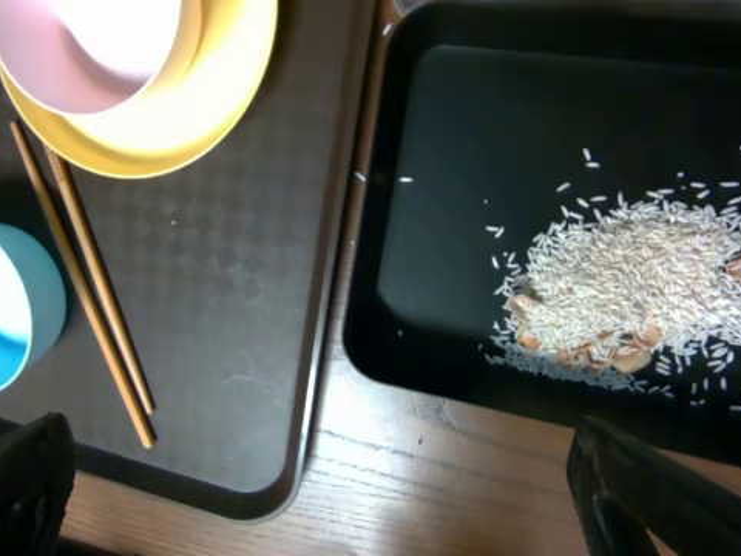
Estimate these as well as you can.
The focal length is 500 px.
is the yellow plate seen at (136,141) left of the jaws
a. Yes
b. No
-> a
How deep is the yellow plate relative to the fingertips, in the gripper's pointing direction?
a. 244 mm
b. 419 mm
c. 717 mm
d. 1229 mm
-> a
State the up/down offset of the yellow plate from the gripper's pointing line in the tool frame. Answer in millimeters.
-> up: 18 mm
